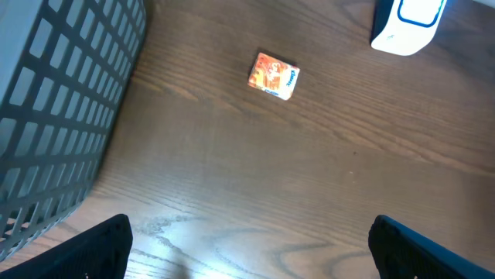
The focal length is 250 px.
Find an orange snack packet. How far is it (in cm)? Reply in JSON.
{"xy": [274, 74], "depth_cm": 41.6}
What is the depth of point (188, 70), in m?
0.428
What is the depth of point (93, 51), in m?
0.249
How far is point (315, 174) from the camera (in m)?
0.442
